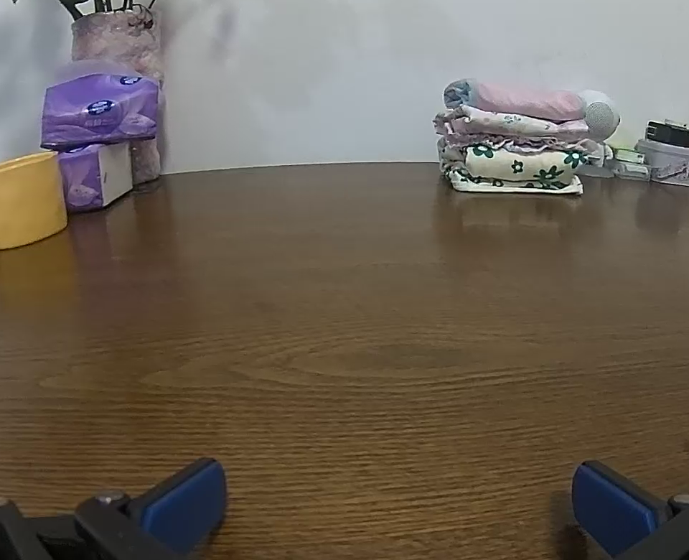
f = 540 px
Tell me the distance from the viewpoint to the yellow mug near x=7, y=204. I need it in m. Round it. About 0.43m.
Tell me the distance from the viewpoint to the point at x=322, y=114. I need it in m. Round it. About 0.76m.
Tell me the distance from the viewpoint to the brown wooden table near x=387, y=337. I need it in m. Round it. About 0.26m.
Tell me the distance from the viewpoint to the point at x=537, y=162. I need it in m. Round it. About 0.57m.
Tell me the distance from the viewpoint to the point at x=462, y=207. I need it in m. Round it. About 0.51m.
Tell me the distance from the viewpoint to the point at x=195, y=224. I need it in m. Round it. About 0.47m.
